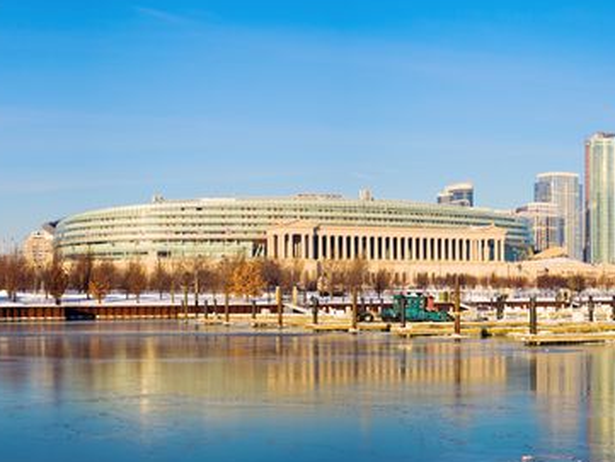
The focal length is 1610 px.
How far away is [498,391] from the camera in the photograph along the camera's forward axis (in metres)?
29.1

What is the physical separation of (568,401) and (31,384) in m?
11.2

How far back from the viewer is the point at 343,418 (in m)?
24.5

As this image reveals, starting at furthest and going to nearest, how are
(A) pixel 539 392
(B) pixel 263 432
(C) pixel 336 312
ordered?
(C) pixel 336 312
(A) pixel 539 392
(B) pixel 263 432

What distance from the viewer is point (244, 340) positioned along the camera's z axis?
53362 millimetres

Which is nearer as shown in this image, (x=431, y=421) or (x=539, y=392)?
(x=431, y=421)

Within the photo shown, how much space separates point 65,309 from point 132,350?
36.5m

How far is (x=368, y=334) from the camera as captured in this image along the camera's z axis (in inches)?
2238

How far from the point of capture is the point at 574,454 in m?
19.5

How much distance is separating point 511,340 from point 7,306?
125ft

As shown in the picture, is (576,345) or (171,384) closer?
(171,384)

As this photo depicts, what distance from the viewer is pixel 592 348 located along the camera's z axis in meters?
43.9

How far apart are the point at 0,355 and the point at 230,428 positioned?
21.6 metres

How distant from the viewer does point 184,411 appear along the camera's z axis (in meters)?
26.0

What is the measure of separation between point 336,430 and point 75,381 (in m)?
11.5

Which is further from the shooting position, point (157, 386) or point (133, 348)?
point (133, 348)

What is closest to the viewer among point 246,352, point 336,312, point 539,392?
point 539,392

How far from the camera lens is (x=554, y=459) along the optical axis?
62.7 ft

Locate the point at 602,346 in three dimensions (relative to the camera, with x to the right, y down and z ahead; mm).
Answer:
(8254, 3268, 44816)

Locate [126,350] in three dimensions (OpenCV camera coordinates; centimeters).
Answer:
(-492, 331, 4598)

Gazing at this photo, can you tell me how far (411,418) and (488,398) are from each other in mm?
3698

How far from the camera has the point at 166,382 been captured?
32443 millimetres

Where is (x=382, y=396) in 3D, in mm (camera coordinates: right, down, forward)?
(1312, 2899, 28405)
